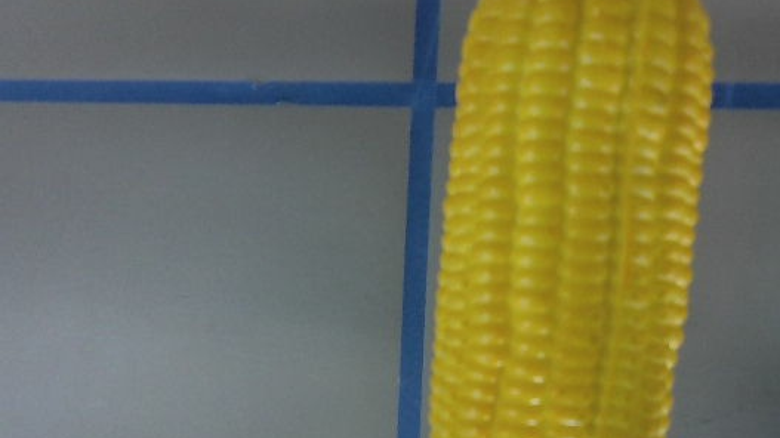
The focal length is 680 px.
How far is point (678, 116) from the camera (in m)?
0.130
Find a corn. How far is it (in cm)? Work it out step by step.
Location: (583, 88)
Opposite edges: (439, 280), (686, 308)
Size in pixels = √((686 − 439)² + (308 − 280)²) = 249 px
Real size ≈ 5.0 cm
Distance = focal length × real size / size in pixels = 680 × 5.0 / 249 = 13.7 cm
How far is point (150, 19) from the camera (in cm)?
28.6
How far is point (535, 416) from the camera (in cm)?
13.2
